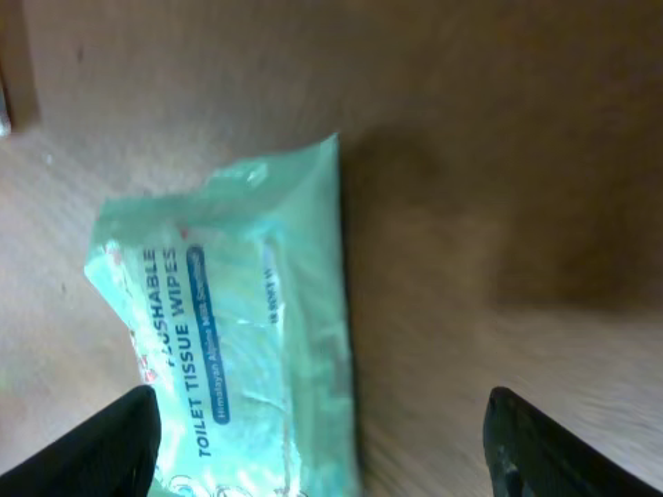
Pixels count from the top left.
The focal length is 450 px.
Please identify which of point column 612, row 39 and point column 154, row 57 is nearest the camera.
point column 612, row 39

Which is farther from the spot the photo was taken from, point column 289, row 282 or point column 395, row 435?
point column 395, row 435

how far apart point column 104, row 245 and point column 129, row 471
2.2 inches

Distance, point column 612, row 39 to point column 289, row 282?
3.5 inches

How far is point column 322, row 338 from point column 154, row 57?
4.6 inches

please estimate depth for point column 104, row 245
4.3 inches

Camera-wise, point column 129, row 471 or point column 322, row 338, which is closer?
point column 129, row 471

